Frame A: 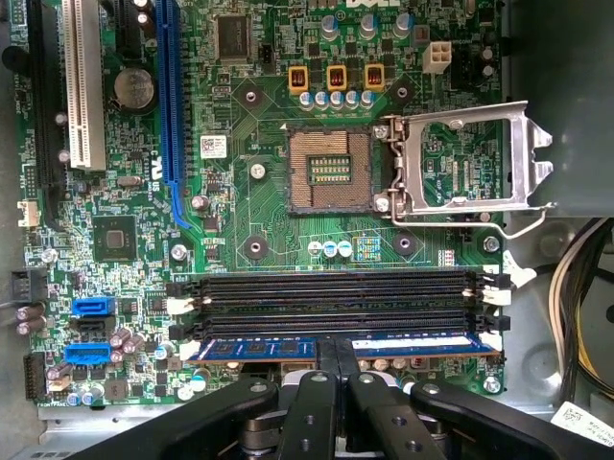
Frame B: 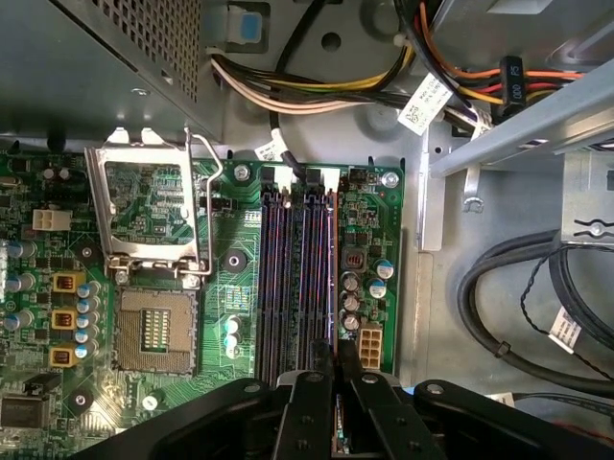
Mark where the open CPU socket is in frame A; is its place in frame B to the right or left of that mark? left
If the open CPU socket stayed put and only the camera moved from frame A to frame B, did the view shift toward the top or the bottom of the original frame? the top
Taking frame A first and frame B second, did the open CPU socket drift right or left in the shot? left
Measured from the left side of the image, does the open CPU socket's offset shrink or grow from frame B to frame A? grow
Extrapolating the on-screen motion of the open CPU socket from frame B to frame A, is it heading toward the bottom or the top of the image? the top
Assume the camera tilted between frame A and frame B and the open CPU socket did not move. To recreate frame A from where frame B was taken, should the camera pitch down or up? down
